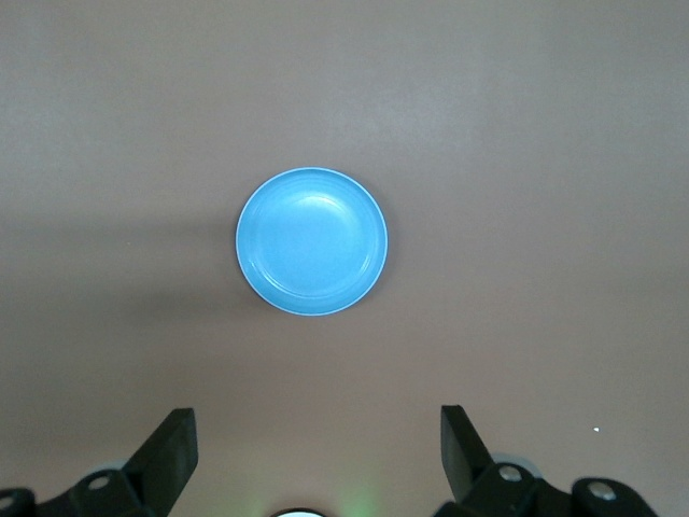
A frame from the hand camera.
I want to know how far the blue plate at 312,241 is from the camera.
Options: 382 mm | 562 mm | 825 mm
=> 562 mm
How wide is the blue plate at 312,241, so I know how far to open the claw?
Options: 932 mm | 2024 mm | 198 mm | 429 mm
=> 198 mm
